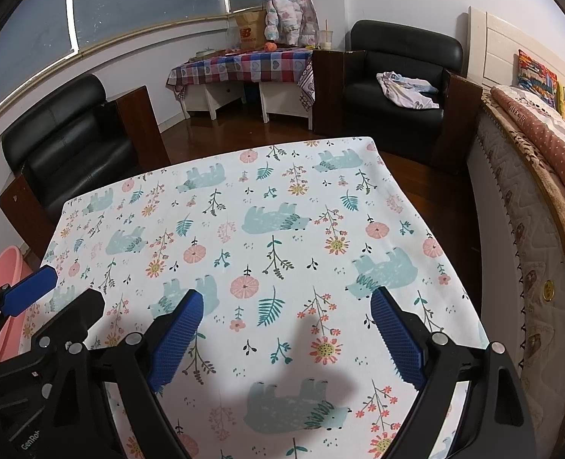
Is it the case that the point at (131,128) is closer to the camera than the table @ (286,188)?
Nope
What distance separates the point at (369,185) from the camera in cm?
About 25.1 cm
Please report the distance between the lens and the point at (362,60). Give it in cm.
About 112.2 cm
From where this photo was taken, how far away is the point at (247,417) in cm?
About 11.3 cm
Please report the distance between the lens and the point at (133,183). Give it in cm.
About 28.3 cm
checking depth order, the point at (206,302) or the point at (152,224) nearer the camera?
The point at (206,302)
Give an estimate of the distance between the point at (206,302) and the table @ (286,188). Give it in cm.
About 14.8 cm
